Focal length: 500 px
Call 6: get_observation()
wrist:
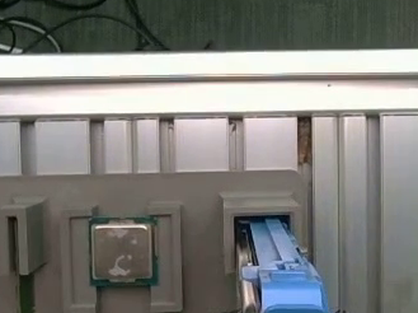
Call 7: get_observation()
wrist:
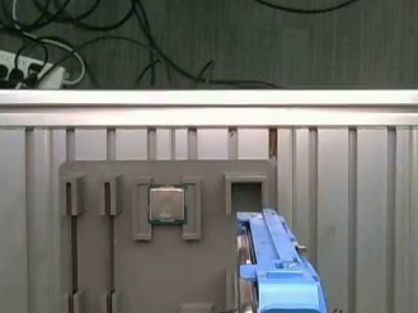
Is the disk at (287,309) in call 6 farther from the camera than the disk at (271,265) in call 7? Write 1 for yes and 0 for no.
0
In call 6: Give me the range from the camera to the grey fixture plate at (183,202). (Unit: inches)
11.2 in.
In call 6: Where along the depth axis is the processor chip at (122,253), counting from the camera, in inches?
10.8 in.
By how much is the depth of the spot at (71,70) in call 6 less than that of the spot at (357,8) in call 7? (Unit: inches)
39.7 in.
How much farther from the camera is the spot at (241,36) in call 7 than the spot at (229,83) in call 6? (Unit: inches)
40.2 in.
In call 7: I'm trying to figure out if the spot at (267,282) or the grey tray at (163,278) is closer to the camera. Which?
The spot at (267,282).
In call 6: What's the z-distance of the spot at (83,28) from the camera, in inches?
44.1 in.
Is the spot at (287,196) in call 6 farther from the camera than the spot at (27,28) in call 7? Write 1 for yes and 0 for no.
0
